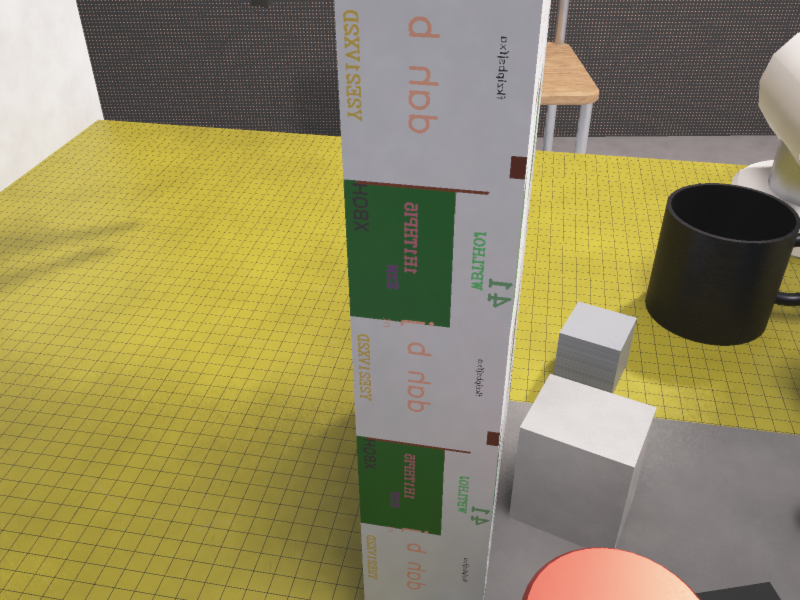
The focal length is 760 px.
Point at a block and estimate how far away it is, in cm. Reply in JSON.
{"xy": [579, 462], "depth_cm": 37.9}
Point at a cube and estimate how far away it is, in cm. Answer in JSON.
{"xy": [594, 347], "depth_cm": 49.5}
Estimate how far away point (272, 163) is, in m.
0.82
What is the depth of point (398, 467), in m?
0.31
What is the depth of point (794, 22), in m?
2.51
